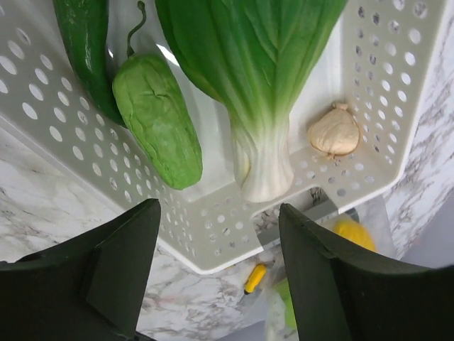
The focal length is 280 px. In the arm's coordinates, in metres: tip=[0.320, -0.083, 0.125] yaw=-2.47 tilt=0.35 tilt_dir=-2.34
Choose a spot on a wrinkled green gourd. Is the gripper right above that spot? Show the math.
Wrinkled green gourd: at (156, 117)
Going straight down, the gripper lands at: (186, 133)
Error right in the image ≈ -0.018 m
Error up in the image ≈ 0.018 m
Image right, in the arm's axes = (cos(yaw), sin(yaw)) = (cos(-2.47), sin(-2.47)) = (-0.783, -0.622)
Image up, in the arm's axes = (-sin(yaw), cos(yaw)) = (0.622, -0.783)
Move = error right * image right + error up * image up = -0.018 * (-0.783, -0.622) + 0.018 * (0.622, -0.783) = (0.025, -0.003) m
Goal = tip + move = (0.320, -0.083) + (0.025, -0.003) = (0.345, -0.086) m
Distance to move = sqrt(0.025^2 + (-0.003)^2) = 0.025 m
Lined up (within 0.02 m)? 0.025 >= 0.02, so no
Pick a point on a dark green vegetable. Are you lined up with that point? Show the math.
Dark green vegetable: at (85, 42)
Going straight down, the gripper lands at: (186, 133)
Error right in the image ≈ -0.044 m
Error up in the image ≈ 0.063 m
Image right, in the arm's axes = (cos(yaw), sin(yaw)) = (cos(-2.47), sin(-2.47)) = (-0.783, -0.622)
Image up, in the arm's axes = (-sin(yaw), cos(yaw)) = (0.622, -0.783)
Move = error right * image right + error up * image up = -0.044 * (-0.783, -0.622) + 0.063 * (0.622, -0.783) = (0.074, -0.022) m
Goal = tip + move = (0.320, -0.083) + (0.074, -0.022) = (0.394, -0.105) m
Distance to move = sqrt(0.074^2 + (-0.022)^2) = 0.077 m
Lined up (within 0.02 m)? 0.077 >= 0.02, so no
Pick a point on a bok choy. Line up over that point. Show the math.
Bok choy: at (248, 64)
Going straight down, the gripper lands at: (186, 133)
Error right in the image ≈ 0.034 m
Error up in the image ≈ 0.054 m
Image right, in the arm's axes = (cos(yaw), sin(yaw)) = (cos(-2.47), sin(-2.47)) = (-0.783, -0.622)
Image up, in the arm's axes = (-sin(yaw), cos(yaw)) = (0.622, -0.783)
Move = error right * image right + error up * image up = 0.034 * (-0.783, -0.622) + 0.054 * (0.622, -0.783) = (0.007, -0.063) m
Goal = tip + move = (0.320, -0.083) + (0.007, -0.063) = (0.327, -0.146) m
Distance to move = sqrt(0.007^2 + (-0.063)^2) = 0.063 m
Already lined up (within 0.02 m)? 0.063 >= 0.02, so no
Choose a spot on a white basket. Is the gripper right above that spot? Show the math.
White basket: at (213, 249)
Going straight down, the gripper lands at: (186, 133)
Error right in the image ≈ 0.005 m
Error up in the image ≈ -0.127 m
Image right, in the arm's axes = (cos(yaw), sin(yaw)) = (cos(-2.47), sin(-2.47)) = (-0.783, -0.622)
Image up, in the arm's axes = (-sin(yaw), cos(yaw)) = (0.622, -0.783)
Move = error right * image right + error up * image up = 0.005 * (-0.783, -0.622) + (-0.127) * (0.622, -0.783) = (-0.083, 0.096) m
Goal = tip + move = (0.320, -0.083) + (-0.083, 0.096) = (0.237, 0.013) m
Distance to move = sqrt((-0.083)^2 + 0.096^2) = 0.127 m
Lined up (within 0.02 m)? 0.127 >= 0.02, so no
